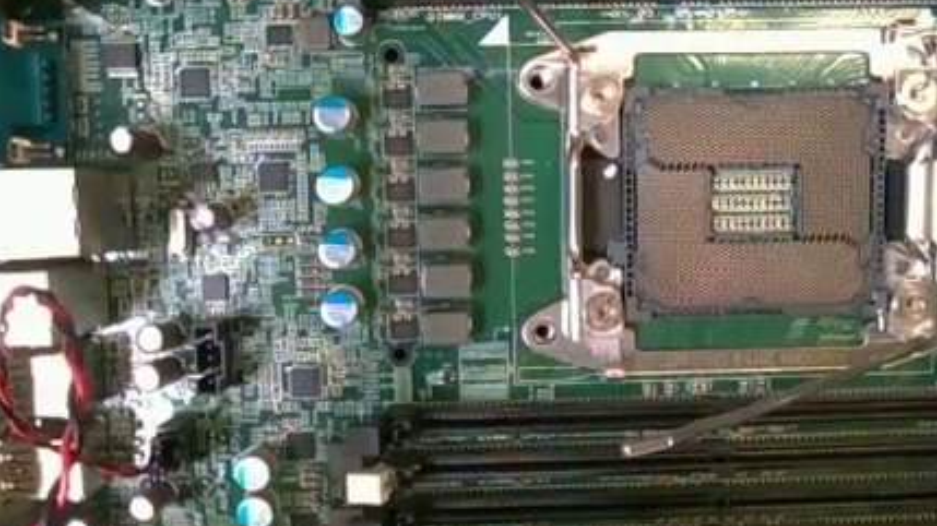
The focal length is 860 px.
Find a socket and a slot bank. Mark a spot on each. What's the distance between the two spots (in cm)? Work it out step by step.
Socket: at (748, 204), depth: about 19.2 cm
Slot bank: at (704, 465), depth: about 19.6 cm
Gap in the image plane: about 6.0 cm
Depth gap = 19.6 - 19.2 = 0.4 cm
Total distance = sqrt(gap in the image plane^2 + depth gap^2) = sqrt(6.0^2 + 0.4^2) = 6.0 cm
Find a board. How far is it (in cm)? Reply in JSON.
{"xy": [265, 173], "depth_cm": 19.0}
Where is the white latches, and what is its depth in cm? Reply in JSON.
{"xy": [372, 487], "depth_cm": 17.8}
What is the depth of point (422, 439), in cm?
19.5
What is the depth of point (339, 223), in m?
0.192
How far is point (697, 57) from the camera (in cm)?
19.0
